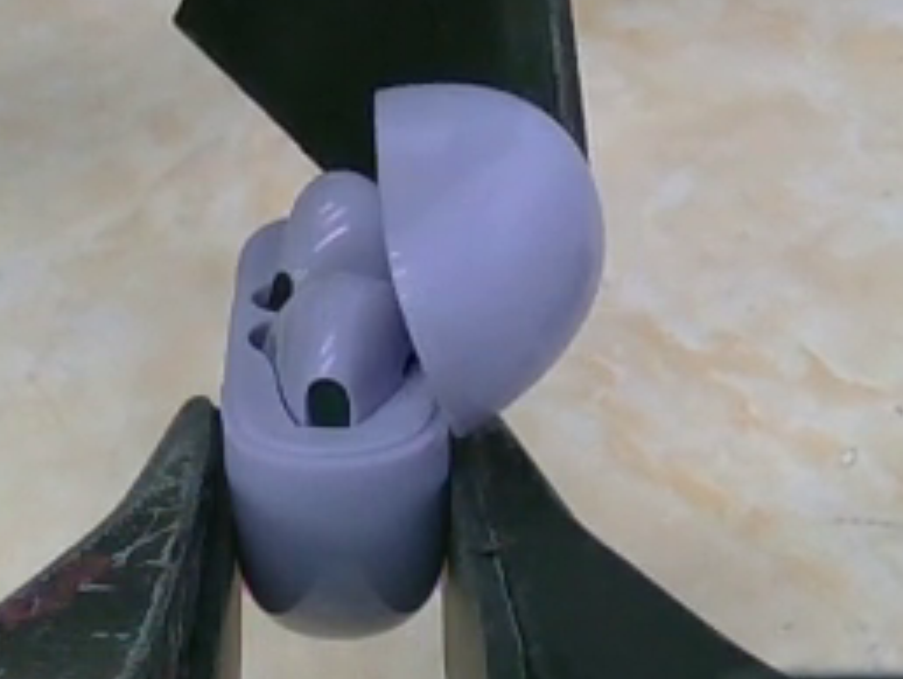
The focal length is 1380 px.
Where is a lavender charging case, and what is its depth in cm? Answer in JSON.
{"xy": [418, 292], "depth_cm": 11.5}
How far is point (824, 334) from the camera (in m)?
0.38
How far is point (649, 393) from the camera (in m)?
0.37
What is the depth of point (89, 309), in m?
0.41
